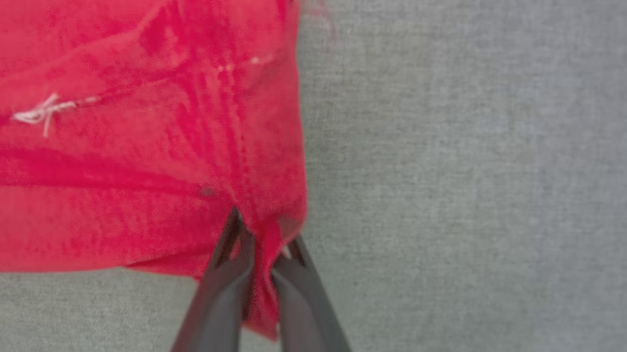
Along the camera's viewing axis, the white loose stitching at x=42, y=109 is 108 millimeters out.
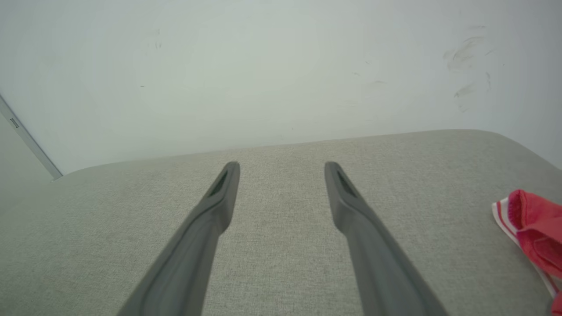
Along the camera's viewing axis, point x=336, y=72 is 529 millimeters out.
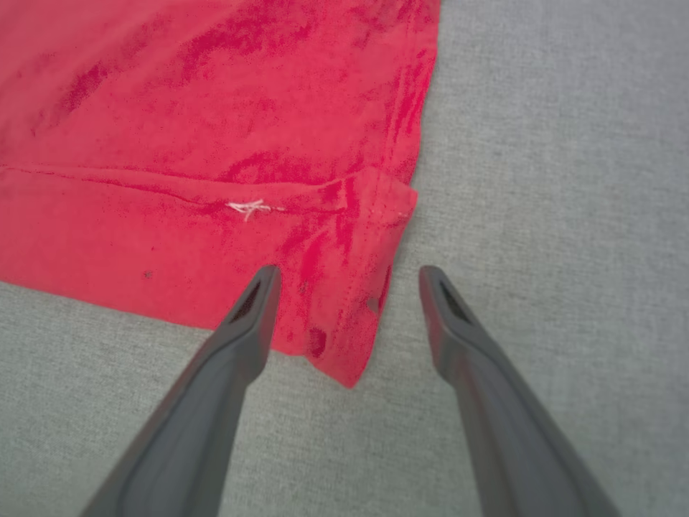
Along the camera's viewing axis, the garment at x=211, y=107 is 185 millimeters out.
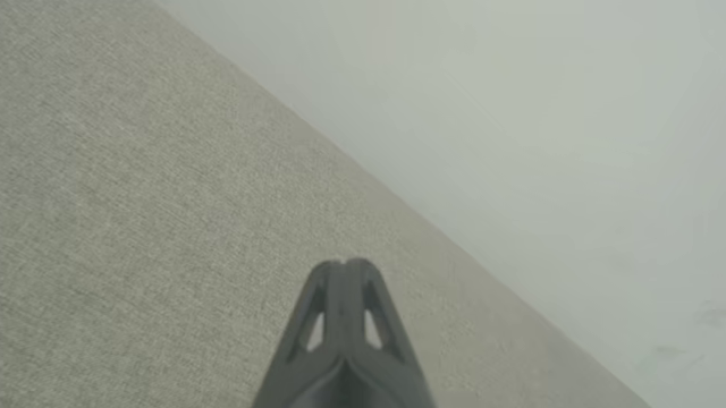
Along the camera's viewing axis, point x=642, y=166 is 654 millimeters out.
